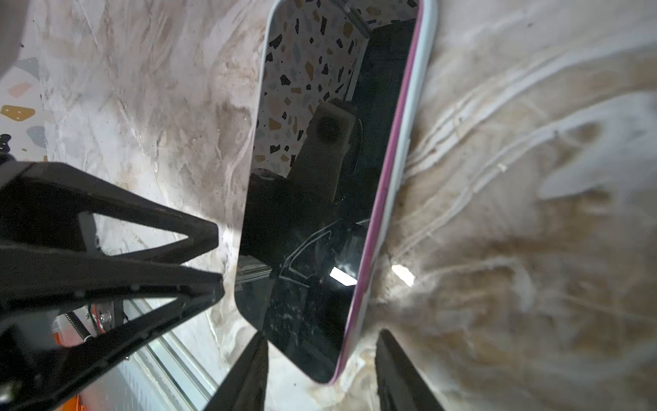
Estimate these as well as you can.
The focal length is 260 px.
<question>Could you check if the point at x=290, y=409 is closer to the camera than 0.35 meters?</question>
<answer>Yep.</answer>
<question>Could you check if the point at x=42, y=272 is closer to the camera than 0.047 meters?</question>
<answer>Nope.</answer>
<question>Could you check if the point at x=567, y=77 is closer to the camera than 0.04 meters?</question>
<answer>Nope.</answer>
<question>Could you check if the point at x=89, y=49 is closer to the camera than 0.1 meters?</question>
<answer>Nope.</answer>
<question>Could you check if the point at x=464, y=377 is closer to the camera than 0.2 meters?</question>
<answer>Yep.</answer>
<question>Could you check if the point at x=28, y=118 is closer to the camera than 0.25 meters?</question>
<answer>Nope.</answer>
